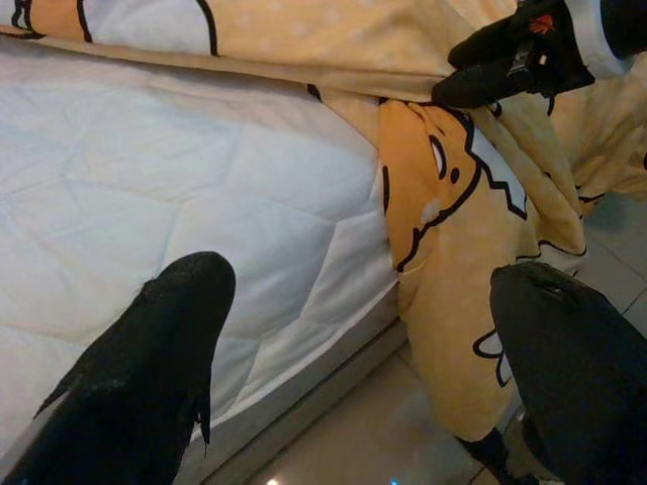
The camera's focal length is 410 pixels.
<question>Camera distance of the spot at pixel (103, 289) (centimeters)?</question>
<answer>28.5</answer>
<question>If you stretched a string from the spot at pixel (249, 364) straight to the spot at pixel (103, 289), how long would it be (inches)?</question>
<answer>5.0</answer>
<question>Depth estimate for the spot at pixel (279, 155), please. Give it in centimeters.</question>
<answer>32.9</answer>
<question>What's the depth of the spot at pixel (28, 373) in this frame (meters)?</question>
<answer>0.264</answer>
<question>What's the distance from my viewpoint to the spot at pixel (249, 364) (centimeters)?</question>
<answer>34.1</answer>
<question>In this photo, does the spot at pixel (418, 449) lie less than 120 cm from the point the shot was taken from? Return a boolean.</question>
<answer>True</answer>
